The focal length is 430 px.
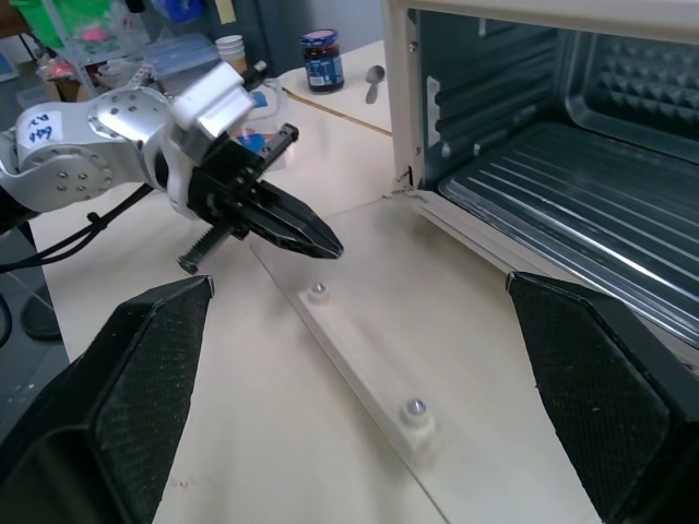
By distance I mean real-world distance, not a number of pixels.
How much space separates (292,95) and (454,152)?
0.39 m

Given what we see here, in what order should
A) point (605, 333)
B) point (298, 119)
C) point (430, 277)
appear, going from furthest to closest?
1. point (298, 119)
2. point (430, 277)
3. point (605, 333)

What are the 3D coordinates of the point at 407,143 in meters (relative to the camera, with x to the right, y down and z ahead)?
(0.050, -0.089, 0.333)

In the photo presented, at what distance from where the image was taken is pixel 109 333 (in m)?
0.07

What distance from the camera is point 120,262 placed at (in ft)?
1.29

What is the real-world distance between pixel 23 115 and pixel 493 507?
14.72 inches

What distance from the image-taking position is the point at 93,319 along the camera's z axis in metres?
0.34

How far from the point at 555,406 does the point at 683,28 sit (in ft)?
0.54

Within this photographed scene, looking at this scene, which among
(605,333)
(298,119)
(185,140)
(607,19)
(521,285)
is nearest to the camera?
(605,333)

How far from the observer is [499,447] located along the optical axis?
0.22 meters

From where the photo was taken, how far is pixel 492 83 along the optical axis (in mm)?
337

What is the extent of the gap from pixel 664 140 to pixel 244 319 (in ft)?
1.16

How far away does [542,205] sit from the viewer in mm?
309

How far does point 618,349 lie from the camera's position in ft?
0.22

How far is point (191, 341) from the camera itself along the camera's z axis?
0.09m

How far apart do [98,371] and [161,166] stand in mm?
274

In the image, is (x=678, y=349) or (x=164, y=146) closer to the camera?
(x=678, y=349)

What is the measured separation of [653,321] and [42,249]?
50.0cm

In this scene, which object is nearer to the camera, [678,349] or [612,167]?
[678,349]

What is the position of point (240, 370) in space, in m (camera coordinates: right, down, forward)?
(-0.067, 0.074, 0.283)

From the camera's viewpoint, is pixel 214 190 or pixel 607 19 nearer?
pixel 607 19

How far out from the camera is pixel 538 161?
35.0cm

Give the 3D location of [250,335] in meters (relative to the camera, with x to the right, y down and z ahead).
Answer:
(-0.065, 0.055, 0.304)
